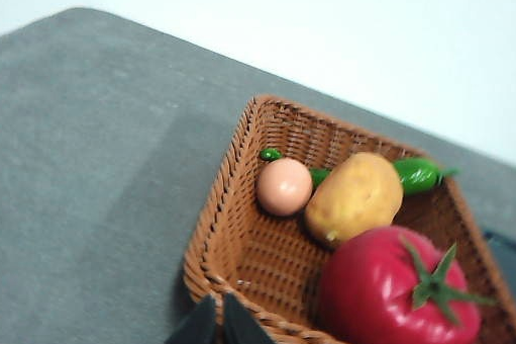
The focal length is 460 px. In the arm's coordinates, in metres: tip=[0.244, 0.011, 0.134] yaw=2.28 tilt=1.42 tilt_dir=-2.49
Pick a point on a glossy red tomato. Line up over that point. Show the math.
Glossy red tomato: pixel (398, 294)
Where the gripper would land: below the image
Gap right in the image ~ 0.108 m
Gap up in the image ~ 0.086 m
Image right, in the arm's axes = (cos(yaw), sin(yaw)) = (cos(2.28), sin(2.28)) = (-0.651, 0.759)
Image up, in the arm's axes = (-sin(yaw), cos(yaw)) = (-0.759, -0.651)
Move = gap right * image right + gap up * image up = 0.108 * (-0.651, 0.759) + 0.086 * (-0.759, -0.651) = (-0.136, 0.026) m
New position = tip + move = (0.244, 0.011) + (-0.136, 0.026) = (0.108, 0.037) m
Distance to move = sqrt((-0.136)**2 + 0.026**2) = 0.138 m
Lined up before the move (within 0.02 m)? 0.138 >= 0.02, so no
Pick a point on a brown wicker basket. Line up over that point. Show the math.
Brown wicker basket: pixel (228, 243)
Where the gripper would land: below the image
Gap right in the image ~ 0.030 m
Gap up in the image ~ 0.136 m
Image right, in the arm's axes = (cos(yaw), sin(yaw)) = (cos(2.28), sin(2.28)) = (-0.651, 0.759)
Image up, in the arm's axes = (-sin(yaw), cos(yaw)) = (-0.759, -0.651)
Move = gap right * image right + gap up * image up = 0.030 * (-0.651, 0.759) + 0.136 * (-0.759, -0.651) = (-0.123, -0.066) m
New position = tip + move = (0.244, 0.011) + (-0.123, -0.066) = (0.121, -0.055) m
Distance to move = sqrt((-0.123)**2 + (-0.066)**2) = 0.140 m
Lined up before the move (within 0.02 m)? 0.140 >= 0.02, so no
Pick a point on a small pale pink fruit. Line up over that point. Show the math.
Small pale pink fruit: pixel (284, 185)
Where the gripper would land: below the image
Gap right in the image ~ 0.070 m
Gap up in the image ~ 0.209 m
Image right, in the arm's axes = (cos(yaw), sin(yaw)) = (cos(2.28), sin(2.28)) = (-0.651, 0.759)
Image up, in the arm's axes = (-sin(yaw), cos(yaw)) = (-0.759, -0.651)
Move = gap right * image right + gap up * image up = 0.070 * (-0.651, 0.759) + 0.209 * (-0.759, -0.651) = (-0.204, -0.083) m
New position = tip + move = (0.244, 0.011) + (-0.204, -0.083) = (0.040, -0.072) m
Distance to move = sqrt((-0.204)**2 + (-0.083)**2) = 0.220 m
Lined up before the move (within 0.02 m)? 0.220 >= 0.02, so no
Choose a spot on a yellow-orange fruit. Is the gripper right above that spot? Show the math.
Yellow-orange fruit: pixel (355, 198)
Where the gripper would land: below the image
Gap right in the image ~ 0.113 m
Gap up in the image ~ 0.185 m
Image right, in the arm's axes = (cos(yaw), sin(yaw)) = (cos(2.28), sin(2.28)) = (-0.651, 0.759)
Image up, in the arm's axes = (-sin(yaw), cos(yaw)) = (-0.759, -0.651)
Move = gap right * image right + gap up * image up = 0.113 * (-0.651, 0.759) + 0.185 * (-0.759, -0.651) = (-0.214, -0.035) m
New position = tip + move = (0.244, 0.011) + (-0.214, -0.035) = (0.030, -0.024) m
Distance to move = sqrt((-0.214)**2 + (-0.035)**2) = 0.217 m
Lined up (within 0.02 m)? 0.217 >= 0.02, so no
